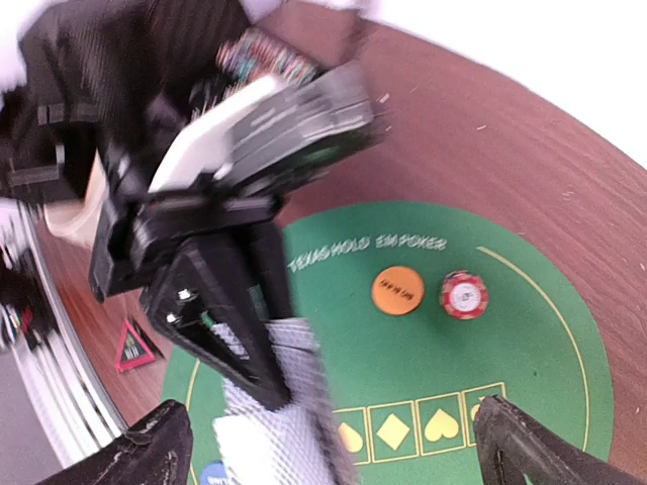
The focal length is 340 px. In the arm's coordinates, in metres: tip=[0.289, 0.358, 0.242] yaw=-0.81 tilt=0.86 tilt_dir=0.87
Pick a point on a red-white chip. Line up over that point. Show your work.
Red-white chip: pixel (463, 293)
Going straight down, the gripper lands at: (365, 402)
Offset right in the picture: about 0.094 m
Offset up in the picture: about 0.090 m
Picture right, in the arm's axes = (cos(yaw), sin(yaw)) = (cos(-0.81), sin(-0.81)) = (0.689, -0.724)
Picture up, in the arm's axes = (-sin(yaw), cos(yaw)) = (0.724, 0.689)
Move = offset right * picture right + offset up * picture up = 0.094 * (0.689, -0.724) + 0.090 * (0.724, 0.689) = (0.130, -0.006) m
Goal = tip + move = (0.289, 0.358) + (0.130, -0.006) = (0.419, 0.352) m
Distance to move = sqrt(0.130^2 + (-0.006)^2) = 0.130 m
Lined up before moving (within 0.02 m)? 0.130 >= 0.02, so no
